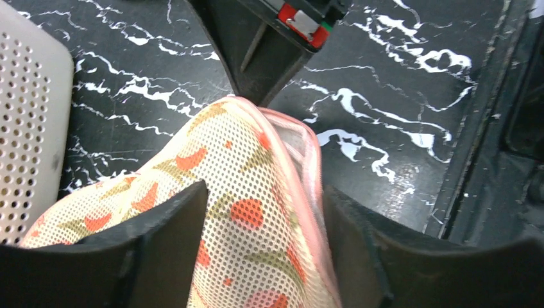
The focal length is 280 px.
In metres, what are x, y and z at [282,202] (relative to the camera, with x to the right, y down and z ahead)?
(0.008, 0.024, 0.146)

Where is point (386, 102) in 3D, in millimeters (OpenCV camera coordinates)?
(107, -49, 247)

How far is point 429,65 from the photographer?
9.73 inches

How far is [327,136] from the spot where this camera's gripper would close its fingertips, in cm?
12.2

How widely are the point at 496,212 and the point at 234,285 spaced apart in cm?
21.2

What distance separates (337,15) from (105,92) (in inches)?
11.33

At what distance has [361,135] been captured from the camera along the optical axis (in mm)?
245

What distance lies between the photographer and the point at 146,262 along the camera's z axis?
0.08m

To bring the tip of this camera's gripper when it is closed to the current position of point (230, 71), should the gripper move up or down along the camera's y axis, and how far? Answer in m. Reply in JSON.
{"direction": "up", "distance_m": 0.067}

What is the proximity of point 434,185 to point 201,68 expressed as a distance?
0.801ft

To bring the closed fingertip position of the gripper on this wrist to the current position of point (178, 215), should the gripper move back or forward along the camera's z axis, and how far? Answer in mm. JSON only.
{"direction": "back", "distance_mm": 46}

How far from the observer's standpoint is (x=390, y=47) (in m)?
0.26

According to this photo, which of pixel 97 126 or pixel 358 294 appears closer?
pixel 358 294

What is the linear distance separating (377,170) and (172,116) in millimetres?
203

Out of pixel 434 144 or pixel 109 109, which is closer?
pixel 434 144

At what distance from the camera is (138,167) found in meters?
0.28

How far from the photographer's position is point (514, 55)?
23.7 centimetres

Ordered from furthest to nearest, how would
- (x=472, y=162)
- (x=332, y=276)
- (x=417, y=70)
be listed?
1. (x=417, y=70)
2. (x=472, y=162)
3. (x=332, y=276)

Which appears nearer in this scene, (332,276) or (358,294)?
(358,294)

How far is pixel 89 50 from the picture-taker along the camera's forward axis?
0.32 metres

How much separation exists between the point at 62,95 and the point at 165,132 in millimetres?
122

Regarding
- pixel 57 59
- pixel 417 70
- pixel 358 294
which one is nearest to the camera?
pixel 358 294

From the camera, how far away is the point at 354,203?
0.367ft

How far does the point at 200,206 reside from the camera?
13.5 centimetres

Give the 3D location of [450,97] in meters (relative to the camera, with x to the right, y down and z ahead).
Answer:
(0.159, -0.052, 0.239)

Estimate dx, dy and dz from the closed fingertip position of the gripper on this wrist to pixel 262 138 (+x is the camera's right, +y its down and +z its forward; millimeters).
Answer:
(-1, -29, 3)

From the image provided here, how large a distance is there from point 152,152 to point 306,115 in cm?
15.7
